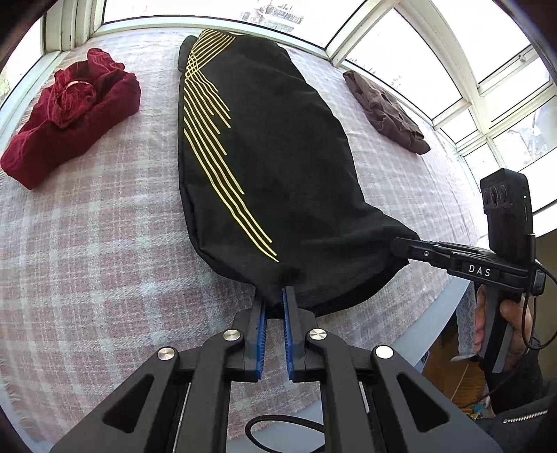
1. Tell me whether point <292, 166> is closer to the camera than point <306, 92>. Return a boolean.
True
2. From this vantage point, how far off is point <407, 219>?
0.322 m.
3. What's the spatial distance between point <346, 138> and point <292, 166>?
0.113 m.
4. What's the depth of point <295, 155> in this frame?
0.224 m.
